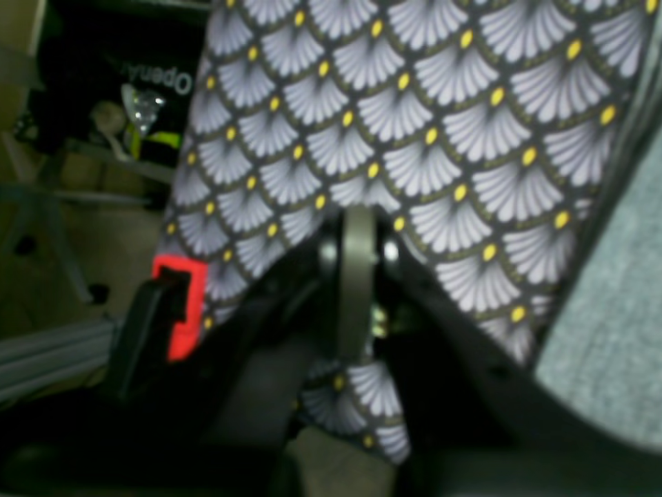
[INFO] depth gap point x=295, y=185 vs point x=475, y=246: 3.1 cm
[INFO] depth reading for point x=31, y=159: 120.5 cm
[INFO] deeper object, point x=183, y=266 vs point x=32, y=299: Point x=32, y=299
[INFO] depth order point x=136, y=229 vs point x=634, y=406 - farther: Point x=136, y=229
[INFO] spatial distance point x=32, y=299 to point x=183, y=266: 155.4 cm
